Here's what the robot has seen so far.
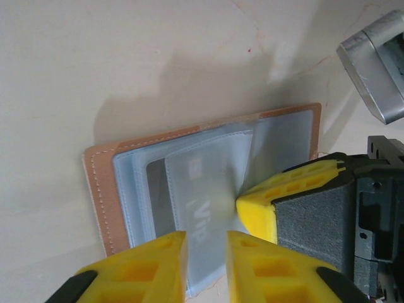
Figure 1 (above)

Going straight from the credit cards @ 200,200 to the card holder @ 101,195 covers 2.1 inches.
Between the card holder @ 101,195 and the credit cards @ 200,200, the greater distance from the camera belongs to the credit cards.
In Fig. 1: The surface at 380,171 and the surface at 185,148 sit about 3.5 inches from each other.
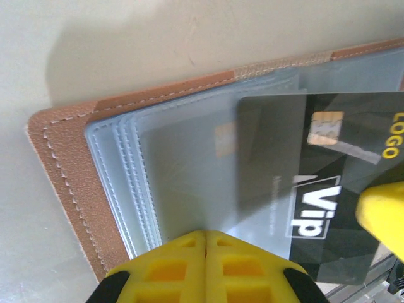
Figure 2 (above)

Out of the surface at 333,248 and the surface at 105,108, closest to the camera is the surface at 105,108.
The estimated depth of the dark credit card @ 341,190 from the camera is 3.5 inches.
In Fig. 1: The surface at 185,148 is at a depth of 5.0 inches.
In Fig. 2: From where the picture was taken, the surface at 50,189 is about 2.7 inches away.
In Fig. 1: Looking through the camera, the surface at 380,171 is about 4.1 inches away.
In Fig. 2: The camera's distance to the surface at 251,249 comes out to 2.9 inches.
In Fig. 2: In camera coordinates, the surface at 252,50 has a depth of 3.2 inches.
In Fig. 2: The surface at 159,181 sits 3.0 inches from the camera.
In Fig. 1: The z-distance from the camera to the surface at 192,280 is 5.7 inches.
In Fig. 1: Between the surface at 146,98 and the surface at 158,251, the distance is 2.8 inches.
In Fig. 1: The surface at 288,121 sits 6.6 inches from the camera.
